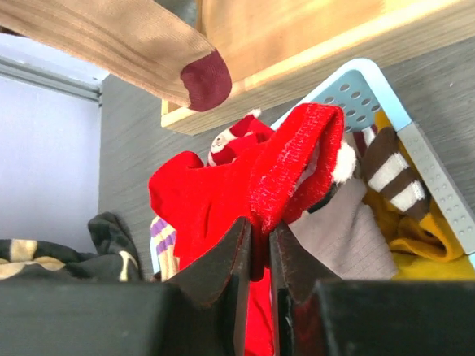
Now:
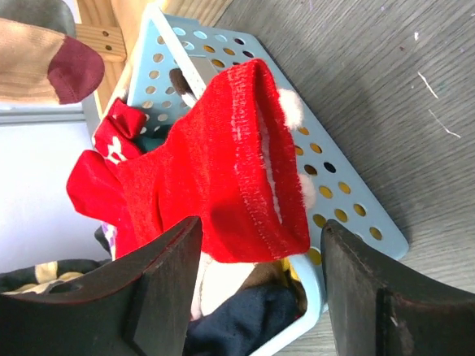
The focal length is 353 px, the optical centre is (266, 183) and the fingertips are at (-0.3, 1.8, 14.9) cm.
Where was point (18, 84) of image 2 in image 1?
[159, 76]
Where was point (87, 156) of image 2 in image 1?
[187, 158]
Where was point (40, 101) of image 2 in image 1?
[174, 99]
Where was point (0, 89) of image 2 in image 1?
[147, 76]
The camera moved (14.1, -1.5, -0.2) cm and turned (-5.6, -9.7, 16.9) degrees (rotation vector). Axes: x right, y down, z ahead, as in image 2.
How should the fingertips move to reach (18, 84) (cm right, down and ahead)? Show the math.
Match in image 1: (159, 76)
Lens distortion: small
Without the rotation = (159, 76) rotated by (5.6, 9.7, -16.9) degrees = (188, 70)
Parallax in x = 188 - 18 = 170 px
Pixels from centre = 188 - 266 = -78 px
Depth = (focal length * move right - pixels from centre * move ahead) / parallax = (353 * 14.1 - (-78) * (-0.2)) / 170 = (4977.3 - 15.6) / 170 = 4961.7 / 170 = 29.2 cm
Right of the camera ~ -20.8 cm
Down from the camera ~ -8.3 cm
From the fingertips = (right, down, depth) - fingertips = (-20.8, -8.3, 29.2) - (-0.3, 1.8, 14.9) = (-20.5, -10.1, 14.3) cm
Between the fingers? no
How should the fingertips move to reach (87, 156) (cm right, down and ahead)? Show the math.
Match in image 1: (187, 158)
Lens distortion: small
Without the rotation = (187, 158) rotated by (5.6, 9.7, -16.9) degrees = (238, 140)
Parallax in x = 238 - 87 = 151 px
Pixels from centre = 238 - 266 = -28 px
Depth = (focal length * move right - pixels from centre * move ahead) / parallax = (353 * 14.1 - (-28) * (-0.2)) / 151 = (4977.3 - 5.6) / 151 = 4971.7 / 151 = 32.9 cm
Right of the camera = (x - centre x) * depth / focal length = (87 - 266) * 32.9 / 353 = -16.7 cm
Down from the camera = (y - centre y) * depth / focal length = (156 - 183) * 32.9 / 353 = -2.5 cm
From the fingertips = (right, down, depth) - fingertips = (-16.7, -2.5, 32.9) - (-0.3, 1.8, 14.9) = (-16.4, -4.3, 18.0) cm
Between the fingers? no
